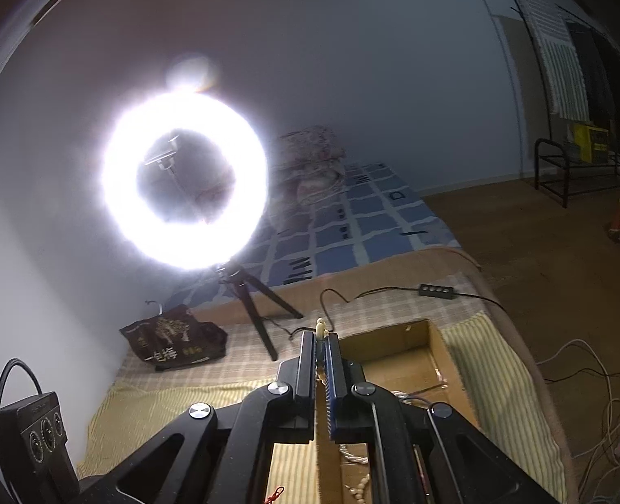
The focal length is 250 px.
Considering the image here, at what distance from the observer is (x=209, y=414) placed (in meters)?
0.061

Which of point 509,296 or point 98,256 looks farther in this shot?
point 509,296

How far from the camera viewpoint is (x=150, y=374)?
0.499 meters

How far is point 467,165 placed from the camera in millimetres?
1441

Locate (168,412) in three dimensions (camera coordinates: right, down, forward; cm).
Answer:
(-30.0, 32.5, 38.2)

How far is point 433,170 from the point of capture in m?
1.499

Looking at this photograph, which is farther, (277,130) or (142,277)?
(277,130)

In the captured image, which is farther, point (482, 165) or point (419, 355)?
point (482, 165)

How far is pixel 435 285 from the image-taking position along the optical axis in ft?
1.439

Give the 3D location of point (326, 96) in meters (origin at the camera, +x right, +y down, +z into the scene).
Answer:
(0.092, -0.944, 1.316)

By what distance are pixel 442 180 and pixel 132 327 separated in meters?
1.830

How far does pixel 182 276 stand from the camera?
100.2 cm

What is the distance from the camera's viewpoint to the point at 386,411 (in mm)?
61

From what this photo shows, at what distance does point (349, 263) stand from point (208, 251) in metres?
0.376

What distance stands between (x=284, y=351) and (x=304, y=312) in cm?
10.2

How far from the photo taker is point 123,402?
0.423 meters

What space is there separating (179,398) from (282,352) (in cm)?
25.4

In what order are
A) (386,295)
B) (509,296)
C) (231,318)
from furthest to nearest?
(509,296) → (231,318) → (386,295)

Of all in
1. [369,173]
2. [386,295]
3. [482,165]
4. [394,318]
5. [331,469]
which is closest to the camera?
[331,469]

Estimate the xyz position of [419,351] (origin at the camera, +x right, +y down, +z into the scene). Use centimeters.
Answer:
(16.9, 15.1, 34.0)

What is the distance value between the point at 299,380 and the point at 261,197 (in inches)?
11.74

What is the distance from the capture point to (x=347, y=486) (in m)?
0.203

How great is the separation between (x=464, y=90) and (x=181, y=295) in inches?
77.37
